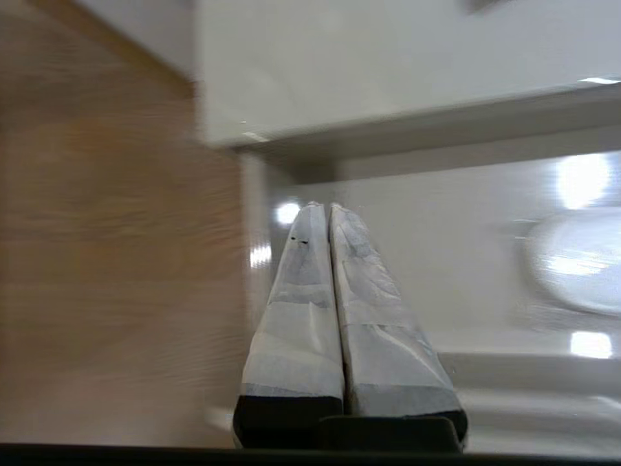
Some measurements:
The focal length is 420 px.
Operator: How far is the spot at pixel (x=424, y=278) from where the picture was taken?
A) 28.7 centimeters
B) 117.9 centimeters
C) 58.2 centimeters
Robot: C
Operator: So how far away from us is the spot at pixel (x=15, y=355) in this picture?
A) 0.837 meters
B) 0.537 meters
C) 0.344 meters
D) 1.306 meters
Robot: D
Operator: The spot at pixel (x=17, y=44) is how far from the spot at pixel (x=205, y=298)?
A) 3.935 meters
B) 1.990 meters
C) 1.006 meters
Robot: C
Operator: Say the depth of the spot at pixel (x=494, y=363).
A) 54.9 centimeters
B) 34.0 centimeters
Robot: A
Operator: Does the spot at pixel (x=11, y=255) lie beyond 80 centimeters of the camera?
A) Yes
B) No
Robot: A
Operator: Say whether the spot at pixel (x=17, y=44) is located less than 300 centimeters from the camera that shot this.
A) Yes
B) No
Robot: A
